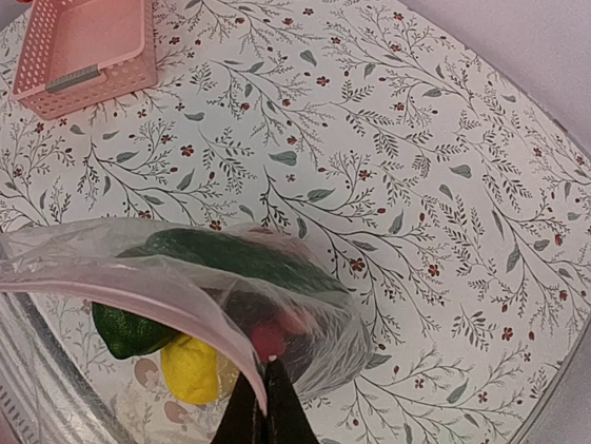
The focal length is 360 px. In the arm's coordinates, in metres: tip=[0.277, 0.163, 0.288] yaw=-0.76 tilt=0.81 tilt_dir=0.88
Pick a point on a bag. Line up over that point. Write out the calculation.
Bag: pixel (17, 338)
Going straight down, the gripper lands at: (281, 335)
Offset right in the image ≈ -0.337 m
Offset up in the image ≈ -0.028 m
Image right, in the arm's axes = (cos(yaw), sin(yaw)) = (cos(-0.76), sin(-0.76)) = (0.725, -0.689)
Image up, in the arm's axes = (-sin(yaw), cos(yaw)) = (0.689, 0.725)
Move = offset right · image right + offset up · image up = -0.337 · (0.725, -0.689) + (-0.028) · (0.689, 0.725) = (-0.264, 0.212) m
New position = tip + move = (0.277, 0.163) + (-0.264, 0.212) = (0.013, 0.375) m
Distance to move = √((-0.264)² + 0.212²) = 0.339 m
Lined up before the move (within 0.02 m)? 0.339 ≥ 0.02, so no
